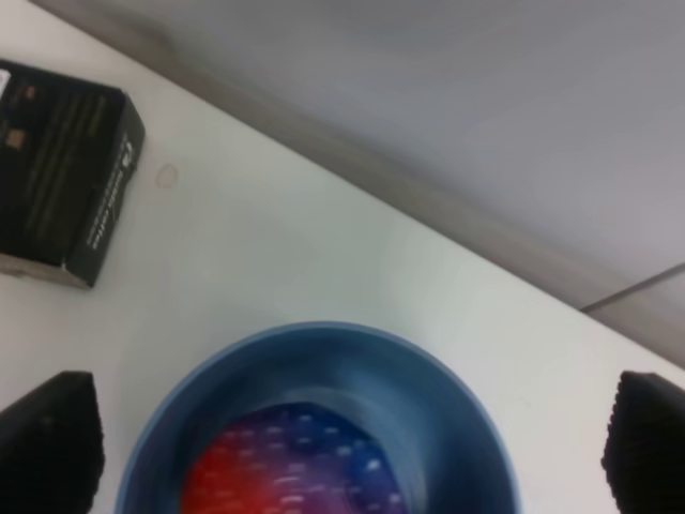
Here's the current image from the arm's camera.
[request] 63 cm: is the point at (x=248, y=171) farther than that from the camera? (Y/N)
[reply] N.
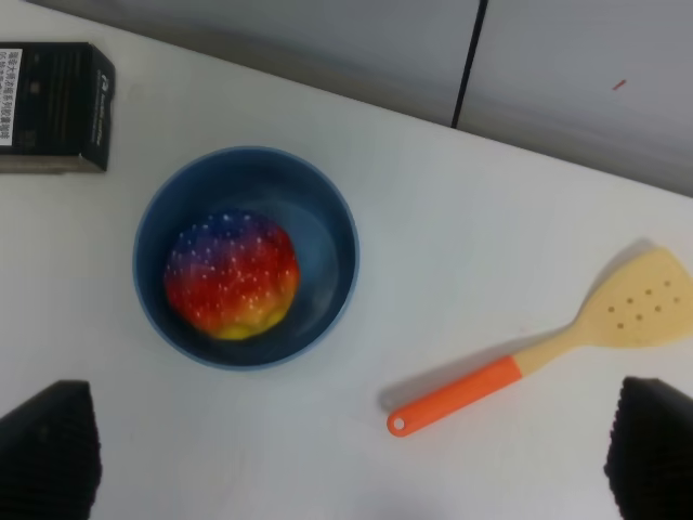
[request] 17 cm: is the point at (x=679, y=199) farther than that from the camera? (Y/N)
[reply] Y.
